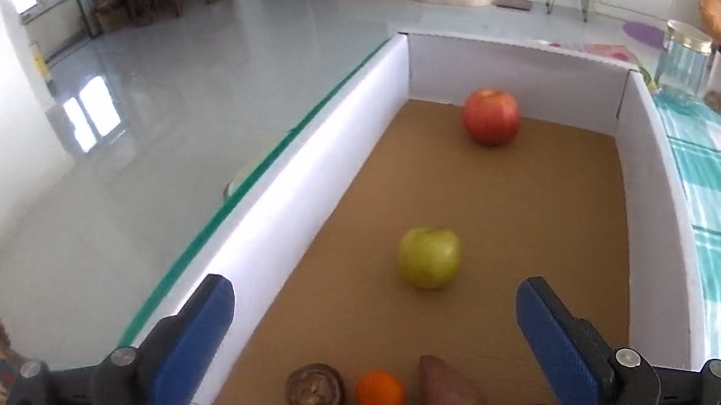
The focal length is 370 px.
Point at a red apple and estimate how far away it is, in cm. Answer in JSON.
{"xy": [490, 116], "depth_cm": 38.0}
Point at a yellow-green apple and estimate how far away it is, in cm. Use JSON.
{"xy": [430, 257], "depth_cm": 26.4}
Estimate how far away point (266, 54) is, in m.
2.138
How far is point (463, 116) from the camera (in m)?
0.404
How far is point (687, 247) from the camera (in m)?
0.172
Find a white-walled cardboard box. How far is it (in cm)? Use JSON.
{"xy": [657, 163], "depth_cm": 24.5}
